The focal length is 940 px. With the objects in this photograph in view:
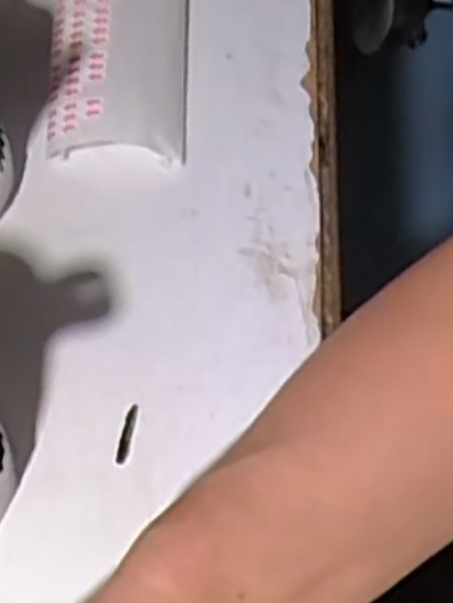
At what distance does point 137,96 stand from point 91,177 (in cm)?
3.7

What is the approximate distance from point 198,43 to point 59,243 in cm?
10.4

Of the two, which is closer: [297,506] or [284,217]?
[297,506]

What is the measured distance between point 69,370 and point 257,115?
0.131m

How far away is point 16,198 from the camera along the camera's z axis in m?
0.364

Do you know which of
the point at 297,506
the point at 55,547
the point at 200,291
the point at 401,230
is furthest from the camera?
the point at 401,230

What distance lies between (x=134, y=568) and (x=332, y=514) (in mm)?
62

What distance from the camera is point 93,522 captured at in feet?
1.054

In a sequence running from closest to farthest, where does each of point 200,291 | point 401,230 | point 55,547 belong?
1. point 55,547
2. point 200,291
3. point 401,230

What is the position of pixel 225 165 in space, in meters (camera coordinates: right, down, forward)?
(0.000, -0.054, 0.373)

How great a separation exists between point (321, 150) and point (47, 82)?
0.116m

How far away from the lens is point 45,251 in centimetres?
35.9

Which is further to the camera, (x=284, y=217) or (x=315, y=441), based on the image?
(x=284, y=217)

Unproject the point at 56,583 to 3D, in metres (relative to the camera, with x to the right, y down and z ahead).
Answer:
(-0.057, 0.095, 0.314)

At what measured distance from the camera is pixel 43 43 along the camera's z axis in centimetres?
39.0

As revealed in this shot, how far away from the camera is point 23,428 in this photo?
0.331 metres

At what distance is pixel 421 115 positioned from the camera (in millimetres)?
1288

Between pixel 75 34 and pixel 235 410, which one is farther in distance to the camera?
pixel 75 34

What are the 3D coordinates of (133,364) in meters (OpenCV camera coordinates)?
(-0.034, 0.023, 0.341)

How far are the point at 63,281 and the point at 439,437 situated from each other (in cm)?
14.8

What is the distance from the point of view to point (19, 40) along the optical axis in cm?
38.6

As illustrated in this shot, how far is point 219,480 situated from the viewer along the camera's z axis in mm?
274

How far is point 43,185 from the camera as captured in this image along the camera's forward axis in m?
0.367
